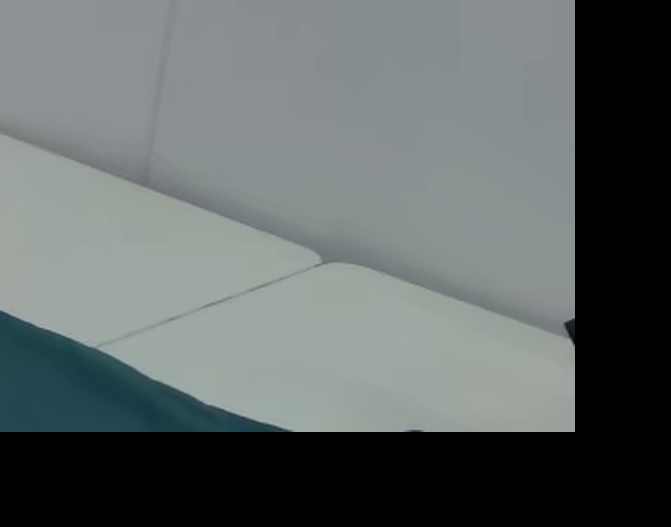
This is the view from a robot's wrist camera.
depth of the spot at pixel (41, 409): 0.540 meters.
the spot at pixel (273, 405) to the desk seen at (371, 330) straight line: 0.150 meters.
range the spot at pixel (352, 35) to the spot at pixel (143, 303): 0.277 meters.
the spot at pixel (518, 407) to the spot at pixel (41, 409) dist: 0.278 meters.
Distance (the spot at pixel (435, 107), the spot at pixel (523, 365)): 0.203 meters.
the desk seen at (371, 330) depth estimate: 0.743 meters.
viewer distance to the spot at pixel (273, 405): 0.608 meters.
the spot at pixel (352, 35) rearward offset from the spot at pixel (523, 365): 0.123 meters.
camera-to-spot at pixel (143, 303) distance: 0.708 meters.
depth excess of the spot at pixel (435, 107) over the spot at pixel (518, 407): 0.170 meters.
